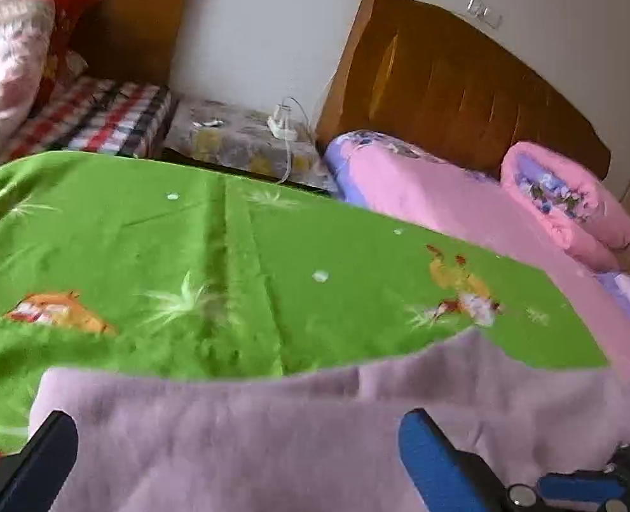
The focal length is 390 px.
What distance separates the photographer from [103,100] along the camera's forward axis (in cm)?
101.8

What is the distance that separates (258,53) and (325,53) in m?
0.255

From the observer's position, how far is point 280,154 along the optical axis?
1.170 metres

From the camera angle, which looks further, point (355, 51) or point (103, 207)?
point (355, 51)

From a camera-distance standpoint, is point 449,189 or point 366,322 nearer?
point 366,322

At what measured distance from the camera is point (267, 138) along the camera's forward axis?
1217mm

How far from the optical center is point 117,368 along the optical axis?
184 millimetres

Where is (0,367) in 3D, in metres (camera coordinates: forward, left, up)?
(0.152, 0.163, -0.055)

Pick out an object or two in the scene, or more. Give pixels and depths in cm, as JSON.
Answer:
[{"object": "pink bed", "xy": [464, 199], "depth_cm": 114.7}, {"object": "rolled quilt", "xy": [566, 199], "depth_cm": 130.2}, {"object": "cloth-covered nightstand", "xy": [241, 142], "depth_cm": 113.0}, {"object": "green cartoon sheet", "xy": [114, 243], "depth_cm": 27.0}, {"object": "wooden headboard", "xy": [127, 27], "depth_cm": 110.6}]

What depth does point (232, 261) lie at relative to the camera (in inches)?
12.05

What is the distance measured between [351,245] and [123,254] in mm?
225

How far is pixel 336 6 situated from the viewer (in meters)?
1.288

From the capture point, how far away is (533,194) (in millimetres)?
1450

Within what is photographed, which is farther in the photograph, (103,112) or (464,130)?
(464,130)

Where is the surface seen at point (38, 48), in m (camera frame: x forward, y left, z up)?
(0.723, 0.658, 0.571)

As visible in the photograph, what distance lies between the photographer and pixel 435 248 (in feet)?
1.612

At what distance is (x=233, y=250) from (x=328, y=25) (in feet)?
4.417

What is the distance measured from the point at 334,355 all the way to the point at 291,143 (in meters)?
1.077
